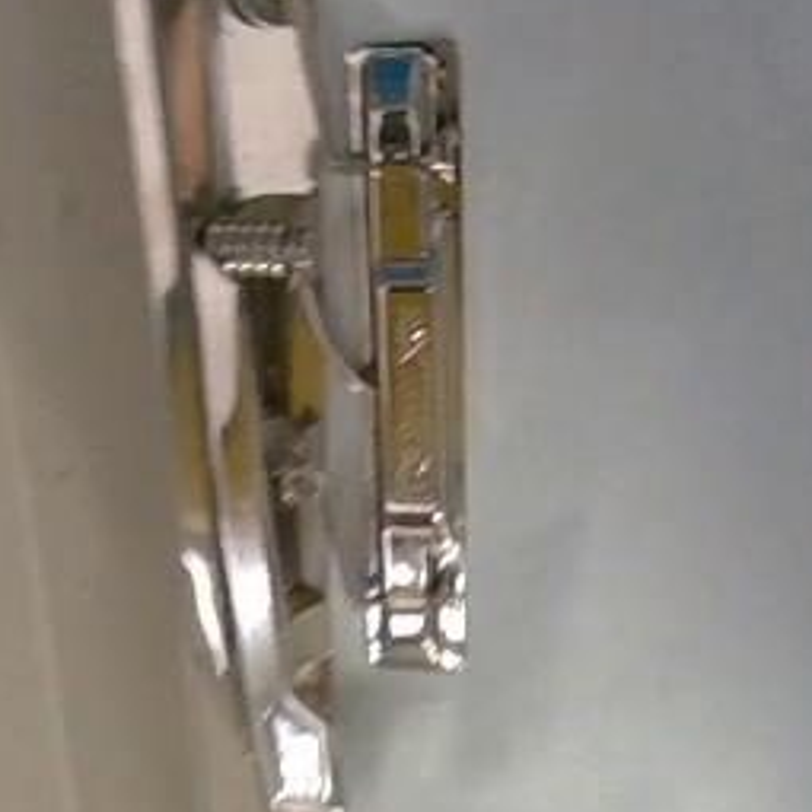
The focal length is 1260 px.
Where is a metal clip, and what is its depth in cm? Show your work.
Pixel: (300, 218)
Edge pixels: (168, 364), (458, 328)
Apparent span = sqrt((458 - 168)**2 + (364 - 328)**2) = 292 px
Actual span ~ 3.3 cm
Depth = focal length * actual span / apparent span = 1260 * 3.3 / 292 = 14.2 cm
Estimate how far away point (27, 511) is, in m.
0.154
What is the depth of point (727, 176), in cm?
12.5
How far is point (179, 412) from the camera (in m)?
0.145
